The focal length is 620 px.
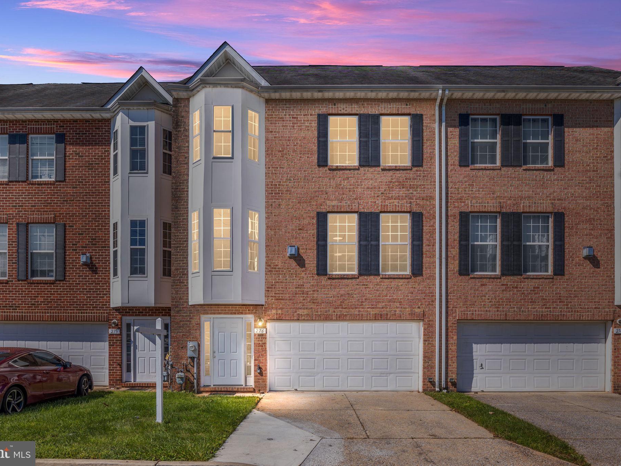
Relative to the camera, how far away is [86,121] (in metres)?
18.9

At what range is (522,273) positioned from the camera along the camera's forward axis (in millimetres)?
17435

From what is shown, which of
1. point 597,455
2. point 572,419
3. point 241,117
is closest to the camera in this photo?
point 597,455

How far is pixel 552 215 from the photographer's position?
57.5ft

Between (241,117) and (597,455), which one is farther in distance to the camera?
(241,117)

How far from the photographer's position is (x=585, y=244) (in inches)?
688

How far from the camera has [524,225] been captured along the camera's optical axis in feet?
57.9

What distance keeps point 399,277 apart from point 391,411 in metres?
4.47

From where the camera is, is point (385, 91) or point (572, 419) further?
point (385, 91)

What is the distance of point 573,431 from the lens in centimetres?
1188

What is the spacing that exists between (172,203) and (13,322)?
648 centimetres

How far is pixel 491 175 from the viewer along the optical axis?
57.6 ft

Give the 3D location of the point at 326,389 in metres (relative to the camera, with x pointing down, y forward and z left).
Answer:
(4.40, 17.36, -0.44)

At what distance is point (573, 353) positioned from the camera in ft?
57.9

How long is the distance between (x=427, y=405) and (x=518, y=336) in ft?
14.5

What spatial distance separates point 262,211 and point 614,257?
395 inches

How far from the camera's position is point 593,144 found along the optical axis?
17596 mm

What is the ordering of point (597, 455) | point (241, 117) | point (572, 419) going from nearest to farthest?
point (597, 455) → point (572, 419) → point (241, 117)

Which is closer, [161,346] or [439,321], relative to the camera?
[161,346]

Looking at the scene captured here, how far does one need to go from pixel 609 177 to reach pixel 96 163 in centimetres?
1514

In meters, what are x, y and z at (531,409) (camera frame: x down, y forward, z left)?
(4.11, 14.41, -5.16)

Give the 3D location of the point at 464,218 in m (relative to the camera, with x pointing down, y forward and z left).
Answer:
(-0.42, 17.45, -4.36)

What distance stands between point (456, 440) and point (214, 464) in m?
4.43
